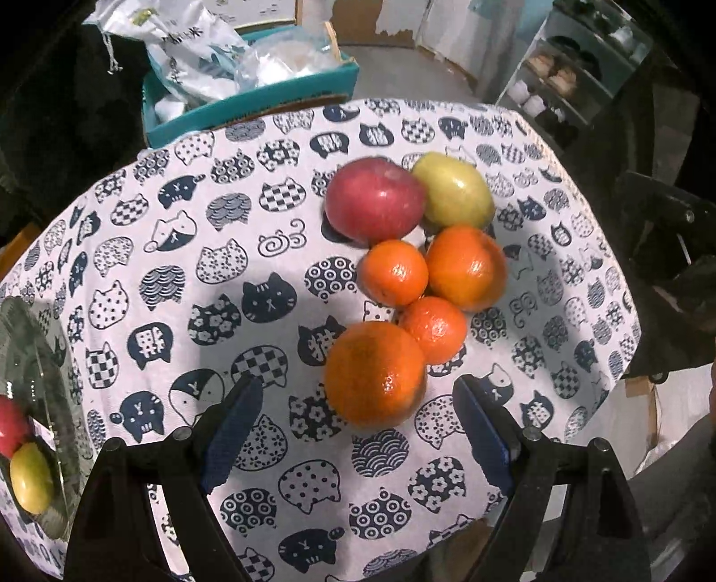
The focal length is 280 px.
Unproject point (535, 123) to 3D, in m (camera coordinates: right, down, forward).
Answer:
(0.682, -0.677, 0.710)

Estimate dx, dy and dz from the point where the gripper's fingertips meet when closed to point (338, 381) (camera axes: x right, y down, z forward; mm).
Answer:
(-9, 8, 14)

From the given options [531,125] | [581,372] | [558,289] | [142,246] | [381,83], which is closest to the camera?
[142,246]

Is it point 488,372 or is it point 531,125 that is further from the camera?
point 531,125

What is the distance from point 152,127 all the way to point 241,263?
0.32 m

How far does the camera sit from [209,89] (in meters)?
0.29

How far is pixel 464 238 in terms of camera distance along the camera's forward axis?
186 millimetres

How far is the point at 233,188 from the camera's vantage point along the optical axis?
213mm

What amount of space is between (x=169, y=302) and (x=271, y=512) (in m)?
0.17

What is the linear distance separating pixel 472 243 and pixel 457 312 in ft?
0.17

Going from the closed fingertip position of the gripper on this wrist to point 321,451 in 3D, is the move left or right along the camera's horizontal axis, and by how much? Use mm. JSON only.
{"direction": "left", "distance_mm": 24}

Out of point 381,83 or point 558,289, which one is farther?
point 381,83

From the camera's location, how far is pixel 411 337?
0.16 m

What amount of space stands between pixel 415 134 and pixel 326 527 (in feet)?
1.22

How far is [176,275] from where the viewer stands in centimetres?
17.9

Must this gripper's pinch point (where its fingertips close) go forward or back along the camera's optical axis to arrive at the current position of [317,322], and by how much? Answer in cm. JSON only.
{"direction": "forward", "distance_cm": 6.8}

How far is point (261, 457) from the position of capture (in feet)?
0.51

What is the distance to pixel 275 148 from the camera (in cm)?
22.8

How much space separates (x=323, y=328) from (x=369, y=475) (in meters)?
0.11

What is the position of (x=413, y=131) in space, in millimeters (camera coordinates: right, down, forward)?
(65, -192, 262)

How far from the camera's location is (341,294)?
8.25 inches

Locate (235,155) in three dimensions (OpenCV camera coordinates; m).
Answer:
(-0.115, -0.140, 0.216)

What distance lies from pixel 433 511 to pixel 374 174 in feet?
0.77

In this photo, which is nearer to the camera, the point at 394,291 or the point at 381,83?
the point at 394,291

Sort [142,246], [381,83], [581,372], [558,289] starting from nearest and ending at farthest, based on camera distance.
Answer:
[142,246] → [581,372] → [558,289] → [381,83]

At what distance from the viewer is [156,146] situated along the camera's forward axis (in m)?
0.27

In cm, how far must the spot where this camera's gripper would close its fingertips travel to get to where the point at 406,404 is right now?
3.6
